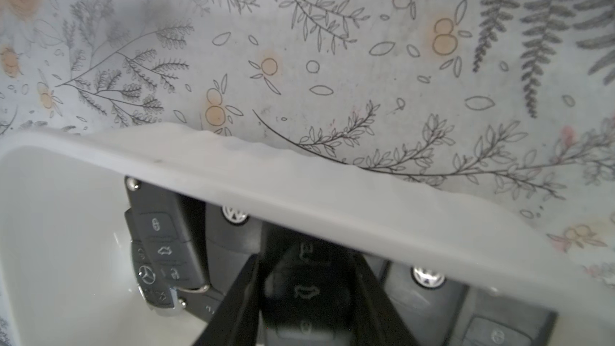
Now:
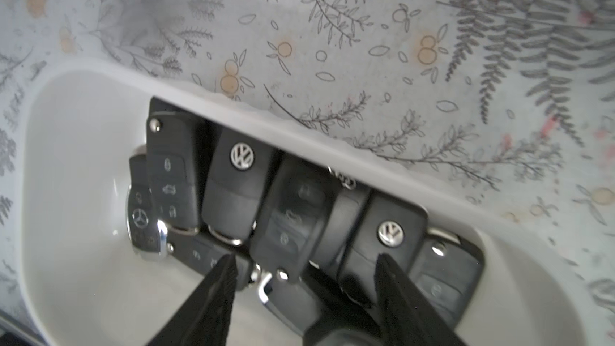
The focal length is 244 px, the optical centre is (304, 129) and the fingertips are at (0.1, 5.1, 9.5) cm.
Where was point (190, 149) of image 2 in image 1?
[175, 204]
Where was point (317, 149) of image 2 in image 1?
[310, 217]
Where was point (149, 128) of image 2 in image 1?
[127, 187]
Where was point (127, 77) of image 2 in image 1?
[70, 150]
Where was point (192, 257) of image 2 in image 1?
[207, 312]
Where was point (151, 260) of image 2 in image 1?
[167, 314]
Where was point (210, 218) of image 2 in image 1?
[214, 280]
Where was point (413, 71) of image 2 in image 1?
[429, 67]
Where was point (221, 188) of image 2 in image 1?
[222, 249]
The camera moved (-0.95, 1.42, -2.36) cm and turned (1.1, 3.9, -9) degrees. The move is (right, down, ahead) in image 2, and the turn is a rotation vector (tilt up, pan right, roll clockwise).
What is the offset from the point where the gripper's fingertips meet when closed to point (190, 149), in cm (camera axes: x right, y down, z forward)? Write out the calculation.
In image 1: (175, 204)
Lens distortion: small
Corrected for the turn = (175, 204) rotated by (-1.1, -3.9, 9) degrees = (141, 189)
Parallax in x = 141 - 190 = -49 px
Pixels from centre = 141 - 304 = -163 px
Depth = (focal length * move right - pixels from centre * move ahead) / parallax = (244 * (-0.95) - (-163) * (-2.36)) / (-49) = (-231.8 - 384.68) / (-49) = -616.48 / (-49) = 12.6 cm
Right of the camera = (x - centre x) * depth / focal length = (190 - 304) * 12.6 / 244 = -5.9 cm
Down from the camera = (y - centre y) * depth / focal length = (149 - 129) * 12.6 / 244 = 1.0 cm
From the fingertips = (right, down, depth) - fingertips = (-5.9, 1.0, 12.6) - (0.1, 5.1, 9.5) = (-6.0, -4.1, 3.1) cm
Is that point where the fingertips would close? no
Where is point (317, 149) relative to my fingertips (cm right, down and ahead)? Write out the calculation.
In image 1: (310, 217)
Lens distortion: small
Corrected for the turn = (310, 217) rotated by (-1.1, -3.9, 9) degrees = (279, 221)
Parallax in y = 221 - 149 = 72 px
Pixels from centre = 221 - 129 = 92 px
Depth = (focal length * move down - pixels from centre * move ahead) / parallax = (244 * 1.42 - 92 * (-2.36)) / 72 = (346.48 - (-217.12)) / 72 = 563.6 / 72 = 7.8 cm
Right of the camera = (x - centre x) * depth / focal length = (317 - 304) * 7.8 / 244 = 0.4 cm
Down from the camera = (y - centre y) * depth / focal length = (149 - 129) * 7.8 / 244 = 0.6 cm
From the fingertips = (right, down, depth) - fingertips = (0.4, 0.6, 7.8) - (0.1, 5.1, 9.5) = (0.3, -4.5, -1.7) cm
Is that point where the fingertips would close? no
